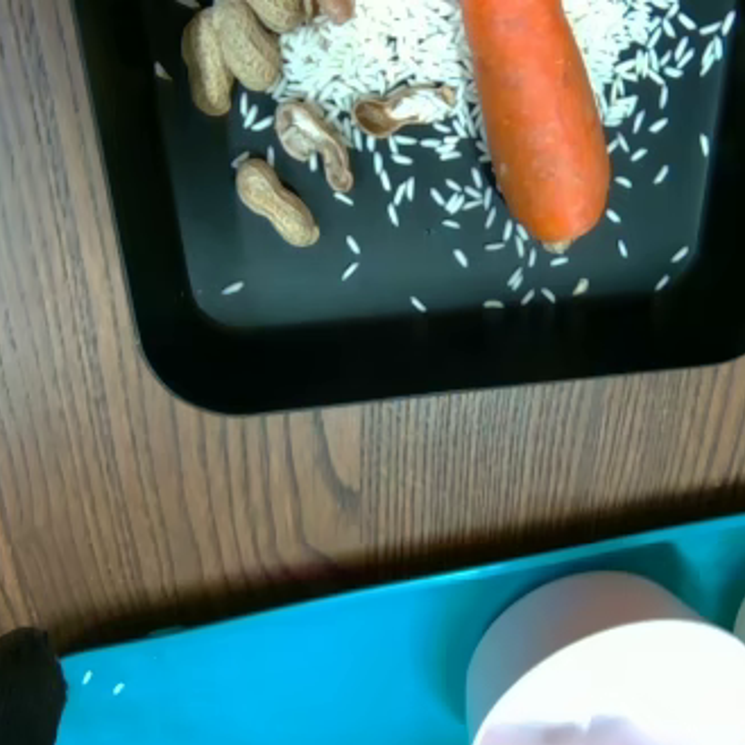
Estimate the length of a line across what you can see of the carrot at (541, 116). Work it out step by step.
Physical size ≈ 2.9 cm
Edges: (485, 128), (594, 106)
Size in pixels = √((594 − 485)² + (128 − 106)²) = 111 px
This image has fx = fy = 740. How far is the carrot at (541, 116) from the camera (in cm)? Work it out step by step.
Distance = focal length × physical size ÷ size in pixels = 740 × 2.9 ÷ 111 = 19.3 cm
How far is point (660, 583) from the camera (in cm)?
31.1
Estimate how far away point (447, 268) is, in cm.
23.0
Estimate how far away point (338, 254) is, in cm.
22.2
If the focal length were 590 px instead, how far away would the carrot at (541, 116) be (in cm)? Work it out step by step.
Distance = focal length × physical size ÷ size in pixels = 590 × 2.9 ÷ 111 = 15.4 cm
